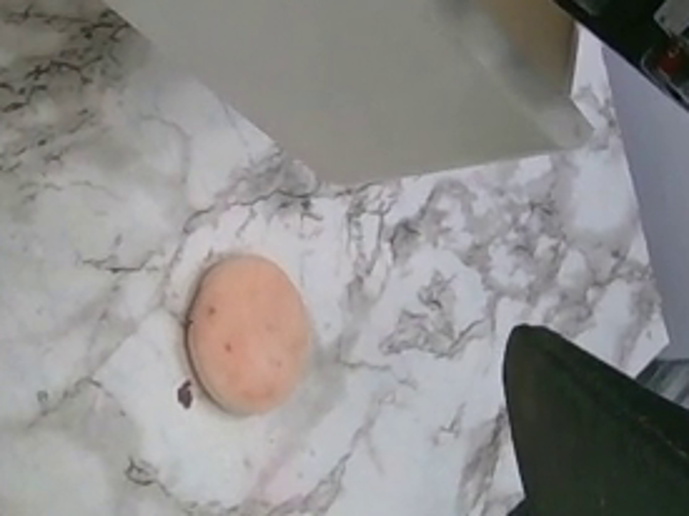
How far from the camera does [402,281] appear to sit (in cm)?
46.5

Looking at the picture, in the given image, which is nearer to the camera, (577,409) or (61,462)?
(577,409)

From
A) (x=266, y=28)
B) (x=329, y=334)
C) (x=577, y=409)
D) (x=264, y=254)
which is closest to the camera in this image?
(x=577, y=409)

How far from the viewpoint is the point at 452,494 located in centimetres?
48.1

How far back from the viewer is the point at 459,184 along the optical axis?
1.700 feet

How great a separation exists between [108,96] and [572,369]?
246mm

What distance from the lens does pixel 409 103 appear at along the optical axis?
0.252 m

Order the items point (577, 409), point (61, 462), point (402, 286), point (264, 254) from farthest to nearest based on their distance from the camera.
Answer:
1. point (402, 286)
2. point (264, 254)
3. point (61, 462)
4. point (577, 409)

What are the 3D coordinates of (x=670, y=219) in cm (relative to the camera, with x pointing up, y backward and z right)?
(2.8, -72.4, 23.2)

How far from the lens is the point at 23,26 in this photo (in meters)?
0.308

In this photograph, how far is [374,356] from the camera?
0.442 m

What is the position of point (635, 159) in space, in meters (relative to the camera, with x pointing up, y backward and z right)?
(0.072, -0.722, 0.207)

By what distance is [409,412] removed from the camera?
0.459 meters

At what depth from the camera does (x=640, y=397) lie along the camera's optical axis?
117 mm

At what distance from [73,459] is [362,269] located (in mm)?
174

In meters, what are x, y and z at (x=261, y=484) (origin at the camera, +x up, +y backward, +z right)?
(-0.086, -0.375, -0.032)

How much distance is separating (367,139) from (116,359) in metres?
0.119

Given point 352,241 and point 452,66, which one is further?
point 352,241

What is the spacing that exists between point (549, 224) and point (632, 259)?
0.399 feet

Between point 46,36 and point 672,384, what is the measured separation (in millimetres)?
548

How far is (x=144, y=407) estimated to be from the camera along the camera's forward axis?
332 mm

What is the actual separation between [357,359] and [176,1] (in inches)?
9.15
